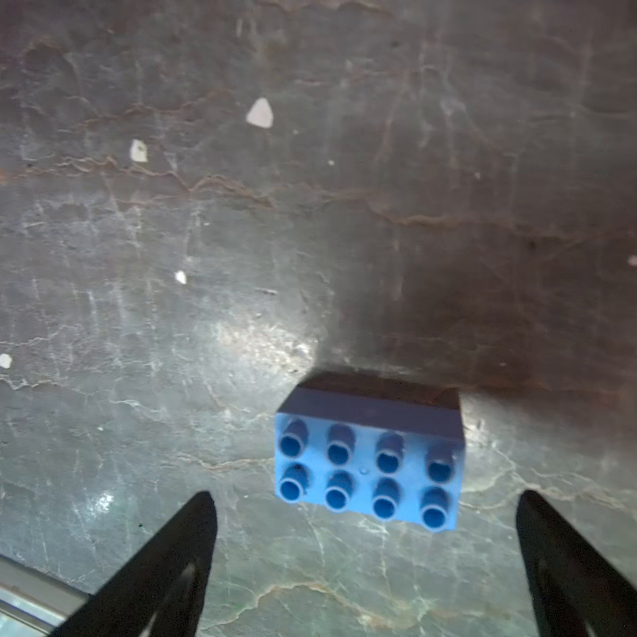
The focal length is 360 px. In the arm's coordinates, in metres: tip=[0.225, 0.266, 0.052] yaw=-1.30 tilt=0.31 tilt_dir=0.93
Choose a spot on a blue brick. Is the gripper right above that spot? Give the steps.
Blue brick: at (370, 456)
Spot straight below the gripper: (380, 468)
Gap right in the image ≈ -0.004 m
Gap up in the image ≈ 0.000 m
Image right, in the arm's axes = (cos(yaw), sin(yaw)) = (cos(-1.30), sin(-1.30)) = (0.267, -0.964)
Image up, in the arm's axes = (-sin(yaw), cos(yaw)) = (0.964, 0.267)
Move = gap right * image right + gap up * image up = -0.004 * (0.267, -0.964) + 0.000 * (0.964, 0.267) = (-0.001, 0.004) m
Goal = tip + move = (0.225, 0.266) + (-0.001, 0.004) = (0.224, 0.270) m
Length of the move = sqrt((-0.001)^2 + 0.004^2) = 0.004 m
Lined up (within 0.02 m)? 0.004 < 0.02, so yes
